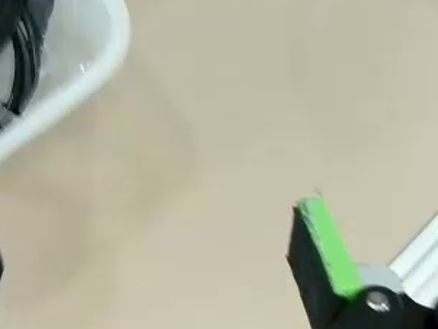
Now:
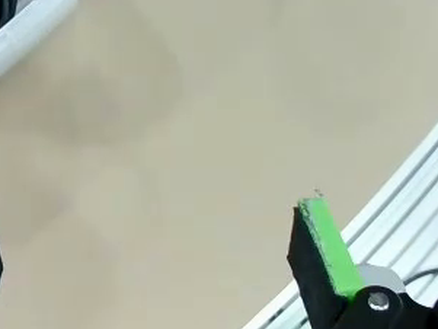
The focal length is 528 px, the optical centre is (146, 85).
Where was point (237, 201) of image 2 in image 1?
[245, 276]
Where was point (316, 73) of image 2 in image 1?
[329, 153]
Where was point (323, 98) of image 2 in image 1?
[334, 178]
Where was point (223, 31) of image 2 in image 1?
[241, 108]
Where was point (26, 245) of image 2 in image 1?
[37, 308]
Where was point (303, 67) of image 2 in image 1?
[317, 147]
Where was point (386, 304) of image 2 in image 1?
on the gripper
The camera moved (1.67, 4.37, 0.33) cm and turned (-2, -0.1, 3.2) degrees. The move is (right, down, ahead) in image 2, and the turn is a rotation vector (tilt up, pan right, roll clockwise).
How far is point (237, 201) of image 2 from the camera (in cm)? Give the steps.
In image 1: (245, 276)
Lens distortion: too large to triangulate
Estimated depth ≈ 40.1 cm
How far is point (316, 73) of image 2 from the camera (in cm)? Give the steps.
In image 1: (329, 153)
Lens distortion: too large to triangulate
Estimated depth ≈ 42.1 cm
